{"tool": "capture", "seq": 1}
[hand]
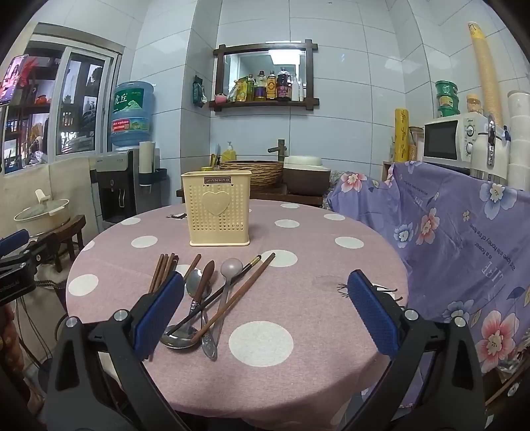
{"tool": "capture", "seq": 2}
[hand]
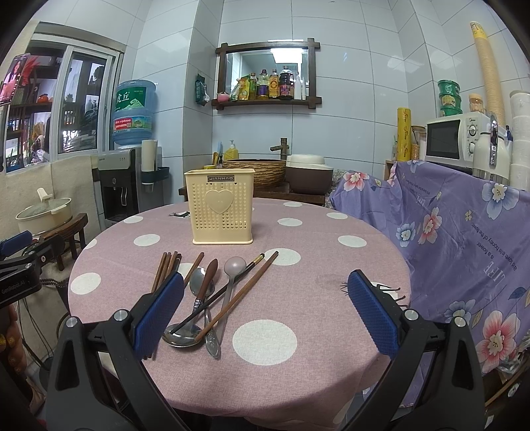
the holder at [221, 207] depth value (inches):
16.0
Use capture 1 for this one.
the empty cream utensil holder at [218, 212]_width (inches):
5.1
